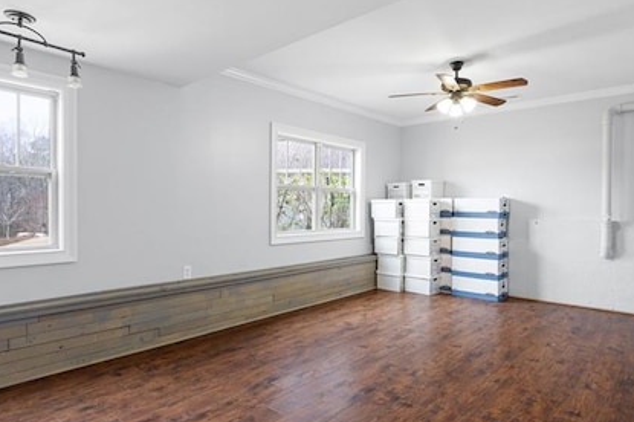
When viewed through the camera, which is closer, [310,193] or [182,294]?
[182,294]

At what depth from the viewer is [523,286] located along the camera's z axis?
5.71 metres

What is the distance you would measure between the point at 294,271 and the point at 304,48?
2.55 metres

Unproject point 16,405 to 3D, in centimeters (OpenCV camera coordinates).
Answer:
(-191, 124, 274)

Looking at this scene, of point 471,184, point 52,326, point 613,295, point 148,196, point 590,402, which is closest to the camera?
point 590,402

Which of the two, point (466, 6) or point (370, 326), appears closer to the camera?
point (466, 6)

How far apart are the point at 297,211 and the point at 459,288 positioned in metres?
2.55

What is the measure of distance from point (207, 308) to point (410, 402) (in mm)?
2286

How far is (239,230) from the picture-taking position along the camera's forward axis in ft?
15.0

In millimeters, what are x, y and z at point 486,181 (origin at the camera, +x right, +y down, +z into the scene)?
(2474, -437, 6070)

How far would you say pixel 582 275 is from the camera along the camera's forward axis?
17.1ft

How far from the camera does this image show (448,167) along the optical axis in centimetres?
644

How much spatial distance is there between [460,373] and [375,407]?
0.89 meters

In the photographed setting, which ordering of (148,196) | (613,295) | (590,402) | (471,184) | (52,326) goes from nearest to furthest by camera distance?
1. (590,402)
2. (52,326)
3. (148,196)
4. (613,295)
5. (471,184)

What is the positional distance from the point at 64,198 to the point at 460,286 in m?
4.87

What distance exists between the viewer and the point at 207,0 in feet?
7.98

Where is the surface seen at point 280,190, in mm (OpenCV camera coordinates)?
(-444, -256, 5179)

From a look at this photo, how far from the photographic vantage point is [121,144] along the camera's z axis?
3647 mm

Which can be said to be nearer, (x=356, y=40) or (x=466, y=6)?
(x=466, y=6)

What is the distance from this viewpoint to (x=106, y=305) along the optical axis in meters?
3.51

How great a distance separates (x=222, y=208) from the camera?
4.43m

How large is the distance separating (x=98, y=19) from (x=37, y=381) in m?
2.56

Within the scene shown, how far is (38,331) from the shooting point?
10.4 ft
